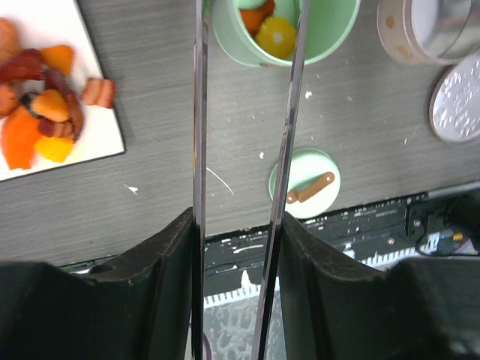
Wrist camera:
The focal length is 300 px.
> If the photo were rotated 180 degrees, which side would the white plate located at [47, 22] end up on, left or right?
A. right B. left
A
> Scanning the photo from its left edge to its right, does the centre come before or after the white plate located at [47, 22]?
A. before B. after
B
